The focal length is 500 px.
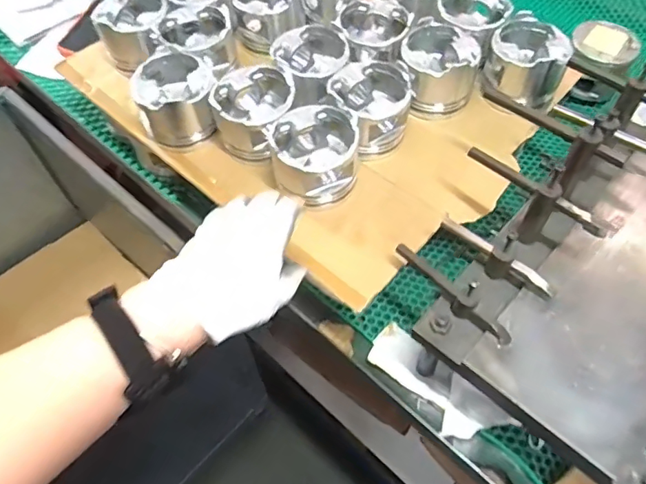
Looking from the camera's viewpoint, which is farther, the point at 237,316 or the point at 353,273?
the point at 353,273

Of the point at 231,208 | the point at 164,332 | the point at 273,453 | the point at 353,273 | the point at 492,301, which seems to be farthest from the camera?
the point at 273,453

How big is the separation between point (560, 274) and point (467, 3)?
0.462 m

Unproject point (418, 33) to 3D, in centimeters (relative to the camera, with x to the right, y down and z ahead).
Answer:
(13.4, -29.4, 70.1)

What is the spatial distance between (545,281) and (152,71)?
547 mm

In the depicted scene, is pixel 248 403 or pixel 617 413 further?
pixel 248 403

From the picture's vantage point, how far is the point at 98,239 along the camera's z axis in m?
1.400

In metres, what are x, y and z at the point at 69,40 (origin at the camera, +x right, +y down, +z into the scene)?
(-0.488, -0.387, 0.963)

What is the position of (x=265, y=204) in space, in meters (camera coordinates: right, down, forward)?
(-0.051, -0.034, 0.444)

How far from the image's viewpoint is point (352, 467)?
4.247 feet

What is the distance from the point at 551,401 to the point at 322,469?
1.009 metres

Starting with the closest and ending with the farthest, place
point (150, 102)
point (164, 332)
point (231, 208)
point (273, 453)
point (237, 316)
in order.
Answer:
1. point (164, 332)
2. point (237, 316)
3. point (231, 208)
4. point (150, 102)
5. point (273, 453)

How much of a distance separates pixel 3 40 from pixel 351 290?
0.892m

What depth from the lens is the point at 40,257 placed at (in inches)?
53.01

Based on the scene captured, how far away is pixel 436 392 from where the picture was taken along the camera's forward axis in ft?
1.916

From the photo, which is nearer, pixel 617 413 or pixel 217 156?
pixel 617 413

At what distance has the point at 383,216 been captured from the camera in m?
0.612

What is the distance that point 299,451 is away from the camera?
135.4 cm

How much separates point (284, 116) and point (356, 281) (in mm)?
217

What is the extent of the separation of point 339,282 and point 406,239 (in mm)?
101

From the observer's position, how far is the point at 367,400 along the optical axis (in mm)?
943

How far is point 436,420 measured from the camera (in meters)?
0.563

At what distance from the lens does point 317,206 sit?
622 mm
